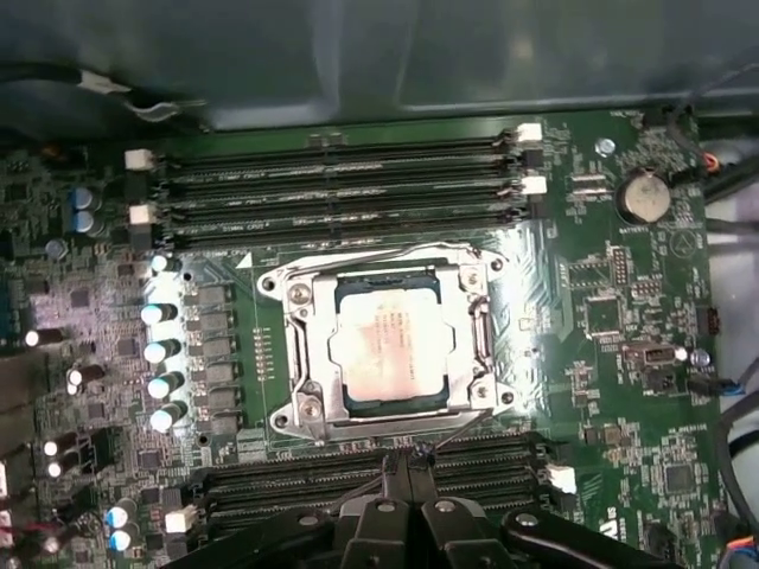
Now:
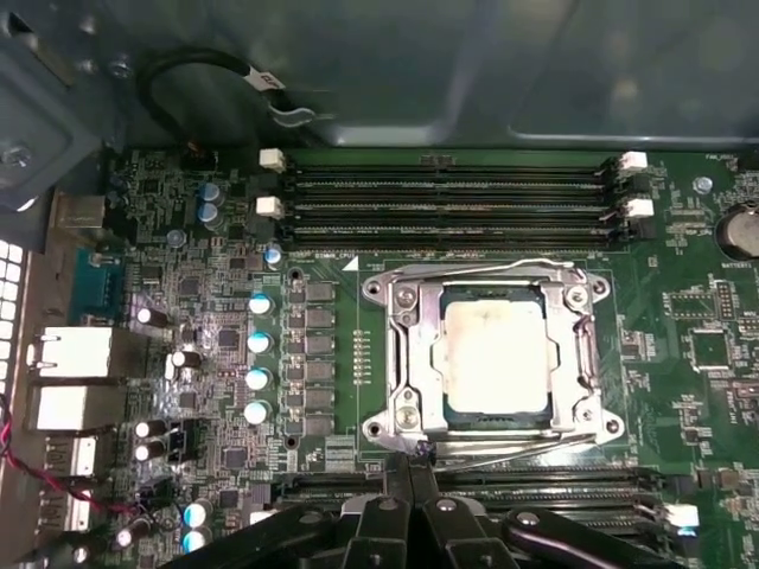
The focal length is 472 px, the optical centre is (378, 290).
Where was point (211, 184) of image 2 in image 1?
[82, 188]
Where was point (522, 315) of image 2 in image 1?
[418, 302]
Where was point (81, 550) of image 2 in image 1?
[12, 560]
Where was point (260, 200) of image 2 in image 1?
[133, 210]
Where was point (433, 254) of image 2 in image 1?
[328, 243]
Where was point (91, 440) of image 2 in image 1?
[1, 465]
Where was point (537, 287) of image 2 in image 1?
[433, 271]
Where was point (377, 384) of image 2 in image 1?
[281, 379]
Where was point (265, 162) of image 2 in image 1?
[131, 166]
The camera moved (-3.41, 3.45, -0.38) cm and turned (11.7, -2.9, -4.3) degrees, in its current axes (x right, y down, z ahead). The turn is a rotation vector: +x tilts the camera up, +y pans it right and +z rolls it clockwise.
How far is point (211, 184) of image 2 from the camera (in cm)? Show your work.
Same point in image 1: (82, 188)
Lens distortion: small
Corrected for the turn = (82, 188) rotated by (-11.7, 2.9, 4.3) degrees = (126, 268)
Disparity in x = 126 - 211 = -85 px
Pixels from centre = 126 - 378 = -252 px
Depth = (focal length · move right - pixels from centre · move ahead) / disparity = (472 · (-3.41) - (-252) · (-0.38)) / (-85) = (-1609.52 - 95.76) / (-85) = -1705.28 / (-85) = 20.1 cm
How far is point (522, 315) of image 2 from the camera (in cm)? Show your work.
Same point in image 1: (418, 302)
Lens distortion: small
Corrected for the turn = (418, 302) rotated by (-11.7, 2.9, 4.3) degrees = (439, 405)
Disparity in y = 405 - 315 = 90 px
Pixels from centre = 405 - 290 = 115 px
Depth = (focal length · move down - pixels from centre · move ahead) / disparity = (472 · 3.45 - 115 · (-0.38)) / 90 = (1628.4 - (-43.7)) / 90 = 1672.1 / 90 = 18.6 cm
